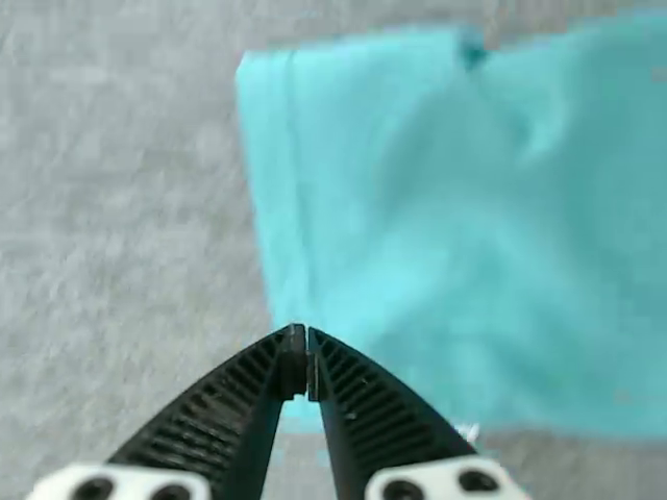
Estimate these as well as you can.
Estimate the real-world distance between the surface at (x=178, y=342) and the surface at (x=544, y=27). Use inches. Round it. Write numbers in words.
Seven inches
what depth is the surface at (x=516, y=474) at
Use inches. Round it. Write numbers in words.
Eight inches
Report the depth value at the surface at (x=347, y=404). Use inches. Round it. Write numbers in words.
Four inches
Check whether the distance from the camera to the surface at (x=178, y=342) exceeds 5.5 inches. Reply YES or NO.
YES
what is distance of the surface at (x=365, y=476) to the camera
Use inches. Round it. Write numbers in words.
Three inches
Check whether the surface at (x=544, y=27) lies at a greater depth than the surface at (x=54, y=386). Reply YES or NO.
NO
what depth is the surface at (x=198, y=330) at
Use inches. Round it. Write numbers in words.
Eight inches
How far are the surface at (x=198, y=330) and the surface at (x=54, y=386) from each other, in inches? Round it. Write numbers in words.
Three inches
